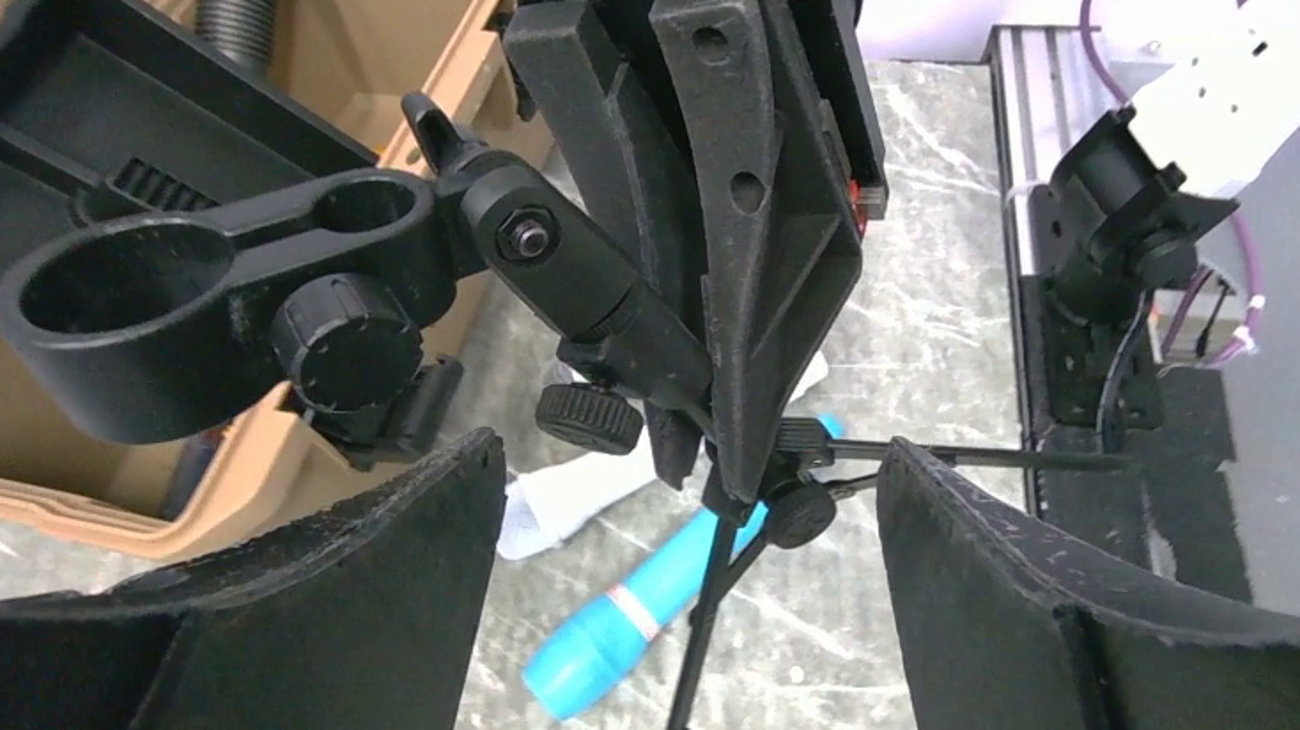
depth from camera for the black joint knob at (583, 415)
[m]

0.153 m

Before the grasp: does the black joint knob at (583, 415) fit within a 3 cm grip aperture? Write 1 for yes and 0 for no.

1

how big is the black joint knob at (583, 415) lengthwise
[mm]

21 mm

